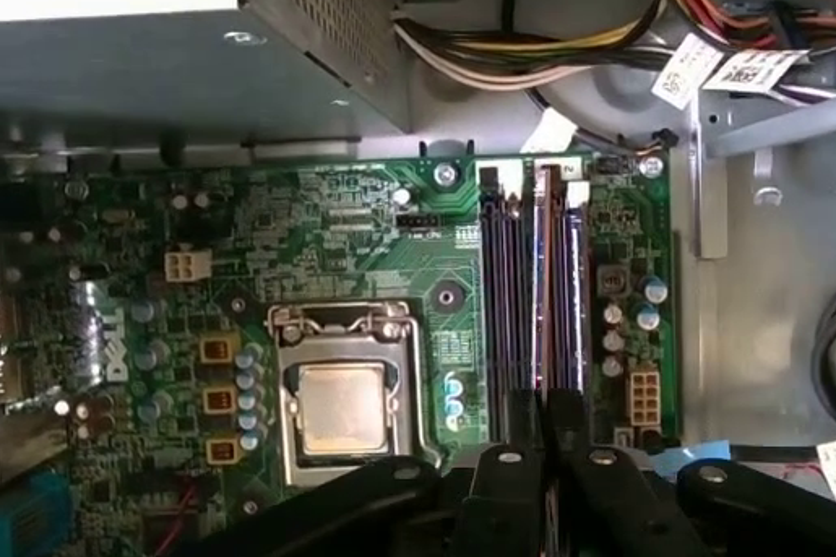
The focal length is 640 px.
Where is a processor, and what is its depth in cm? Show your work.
Pixel: (338, 406)
Endpoints: (339, 361), (342, 455)
Span in the image = sqrt((342 - 339)^2 + (455 - 361)^2) = 94 px
Physical span ≈ 3.4 cm
Distance = focal length * physical span / span in the image = 640 * 3.4 / 94 = 23.1 cm
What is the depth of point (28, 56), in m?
0.102
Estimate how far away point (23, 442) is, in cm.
22.2
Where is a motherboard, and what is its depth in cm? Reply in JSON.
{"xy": [382, 280], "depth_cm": 22.8}
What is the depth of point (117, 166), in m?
0.231
